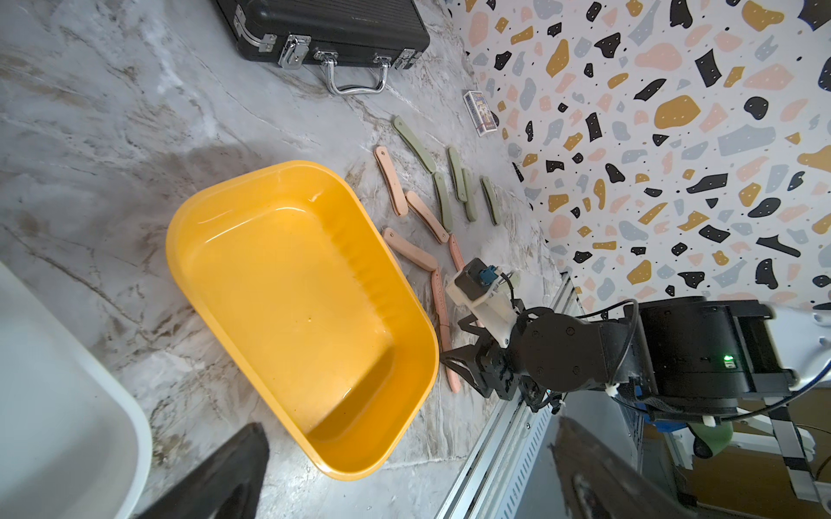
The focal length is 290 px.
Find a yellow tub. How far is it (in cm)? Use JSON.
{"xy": [284, 267], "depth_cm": 28.6}
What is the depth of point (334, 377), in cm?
29.5
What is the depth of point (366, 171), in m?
0.393
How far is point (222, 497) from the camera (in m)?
0.073
